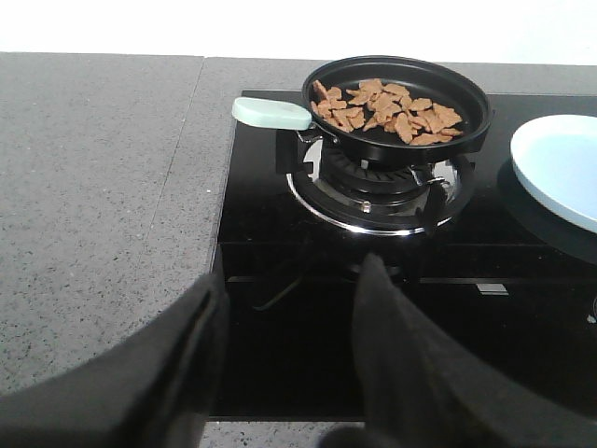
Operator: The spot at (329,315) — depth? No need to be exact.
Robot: Relative to the camera, the spot at (329,315) sits at a depth of 34 cm.
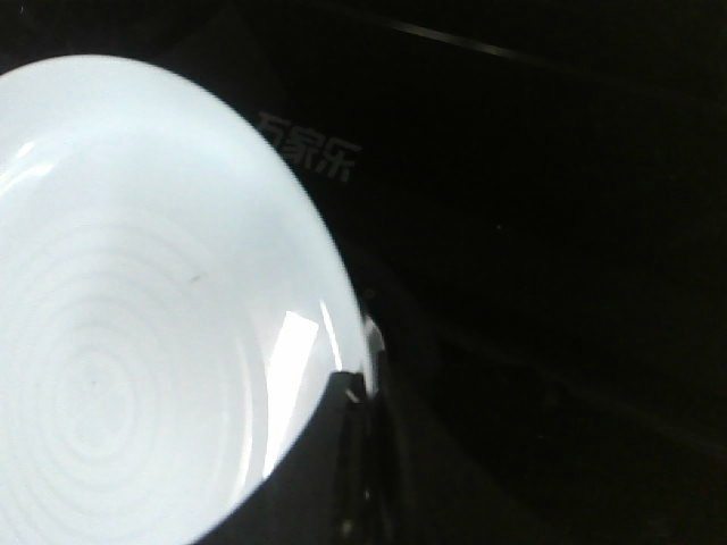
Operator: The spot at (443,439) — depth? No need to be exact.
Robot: Relative to the camera, the spot at (443,439) sits at a depth of 8 cm.
